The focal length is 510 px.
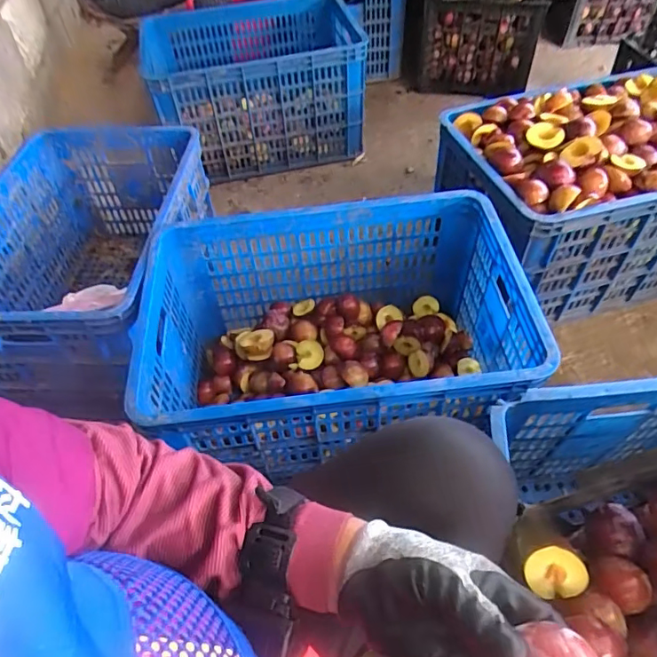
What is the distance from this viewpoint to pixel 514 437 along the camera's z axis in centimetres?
71.0

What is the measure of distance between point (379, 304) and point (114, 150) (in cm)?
61.5

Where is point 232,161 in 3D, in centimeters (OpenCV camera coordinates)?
(-25.2, -43.8, 134.4)

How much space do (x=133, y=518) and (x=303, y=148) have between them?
3.999 ft

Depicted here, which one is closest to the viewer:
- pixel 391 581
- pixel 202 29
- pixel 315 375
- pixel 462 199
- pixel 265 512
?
pixel 391 581

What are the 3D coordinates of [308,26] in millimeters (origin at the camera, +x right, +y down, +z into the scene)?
(-46, -689, 1170)

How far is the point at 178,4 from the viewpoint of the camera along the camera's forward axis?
48.71 inches

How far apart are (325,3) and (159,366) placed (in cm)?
81.0

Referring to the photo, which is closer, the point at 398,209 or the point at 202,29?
the point at 398,209

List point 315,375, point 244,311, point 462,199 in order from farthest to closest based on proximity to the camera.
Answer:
point 244,311, point 315,375, point 462,199

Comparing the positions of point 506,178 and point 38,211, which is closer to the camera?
point 506,178

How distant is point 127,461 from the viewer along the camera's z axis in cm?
36.4

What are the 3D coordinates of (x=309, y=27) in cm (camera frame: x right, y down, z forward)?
(-4.4, -69.0, 117.9)

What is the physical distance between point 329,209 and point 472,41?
2.992 ft

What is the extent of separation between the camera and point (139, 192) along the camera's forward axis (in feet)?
3.658

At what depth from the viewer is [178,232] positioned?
81.8 centimetres

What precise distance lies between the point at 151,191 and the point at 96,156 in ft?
0.410

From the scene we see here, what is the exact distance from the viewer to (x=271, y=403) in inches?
24.22

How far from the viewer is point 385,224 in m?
0.838

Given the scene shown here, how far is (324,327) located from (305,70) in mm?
535

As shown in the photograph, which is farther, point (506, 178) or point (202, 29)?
point (202, 29)

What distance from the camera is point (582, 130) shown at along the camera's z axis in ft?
2.775

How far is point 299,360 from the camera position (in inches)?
35.82
